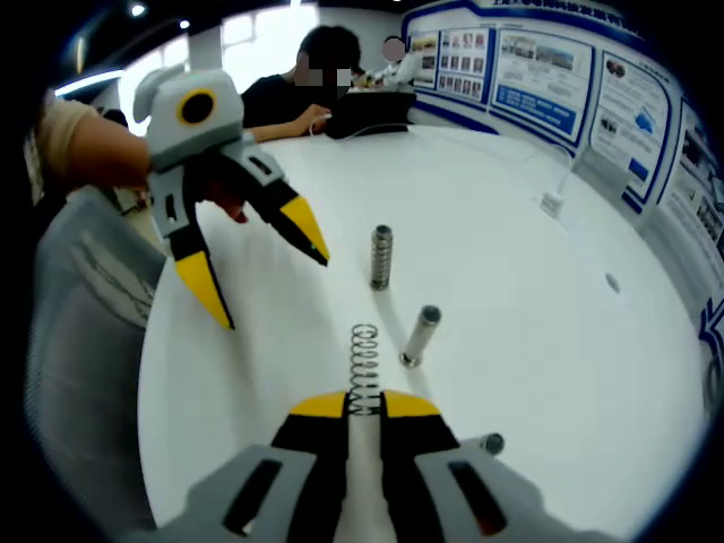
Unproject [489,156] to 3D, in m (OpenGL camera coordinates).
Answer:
(0.311, 0.309, -0.482)

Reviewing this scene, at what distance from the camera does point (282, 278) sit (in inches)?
8.12

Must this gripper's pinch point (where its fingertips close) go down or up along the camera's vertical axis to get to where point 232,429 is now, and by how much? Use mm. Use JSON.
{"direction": "down", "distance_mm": 39}

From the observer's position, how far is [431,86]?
8.603 ft

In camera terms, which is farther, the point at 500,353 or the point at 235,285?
the point at 235,285

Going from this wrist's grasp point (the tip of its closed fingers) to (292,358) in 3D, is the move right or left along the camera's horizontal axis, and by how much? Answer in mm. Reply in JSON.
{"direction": "left", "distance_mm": 56}

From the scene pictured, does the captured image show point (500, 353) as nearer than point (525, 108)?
Yes

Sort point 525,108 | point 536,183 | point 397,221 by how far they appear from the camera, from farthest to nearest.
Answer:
point 525,108 > point 536,183 > point 397,221

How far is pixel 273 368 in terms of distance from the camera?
0.497ft

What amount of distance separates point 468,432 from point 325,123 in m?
0.643

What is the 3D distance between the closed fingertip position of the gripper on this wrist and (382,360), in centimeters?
3.5

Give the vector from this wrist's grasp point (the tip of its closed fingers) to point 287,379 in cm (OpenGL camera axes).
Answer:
(-5.7, -0.7, -2.2)

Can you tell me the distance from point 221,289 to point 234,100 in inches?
6.53

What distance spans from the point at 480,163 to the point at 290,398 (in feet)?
1.760

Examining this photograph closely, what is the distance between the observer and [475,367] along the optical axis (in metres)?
0.154

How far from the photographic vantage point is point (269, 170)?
154mm

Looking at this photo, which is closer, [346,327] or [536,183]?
[346,327]

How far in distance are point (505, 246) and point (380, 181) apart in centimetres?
19.9

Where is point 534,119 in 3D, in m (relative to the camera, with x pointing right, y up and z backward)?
(1.597, 1.514, -1.430)

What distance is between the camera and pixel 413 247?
0.779ft

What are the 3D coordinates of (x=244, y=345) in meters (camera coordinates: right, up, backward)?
(-0.093, -0.051, -0.162)

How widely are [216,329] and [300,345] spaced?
77 millimetres

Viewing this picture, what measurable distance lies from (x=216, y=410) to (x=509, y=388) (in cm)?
21.3

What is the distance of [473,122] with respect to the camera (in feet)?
7.378

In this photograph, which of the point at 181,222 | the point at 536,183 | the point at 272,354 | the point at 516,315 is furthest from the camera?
the point at 536,183

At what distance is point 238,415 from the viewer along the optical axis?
0.411ft

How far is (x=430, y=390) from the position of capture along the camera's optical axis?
14.4 cm
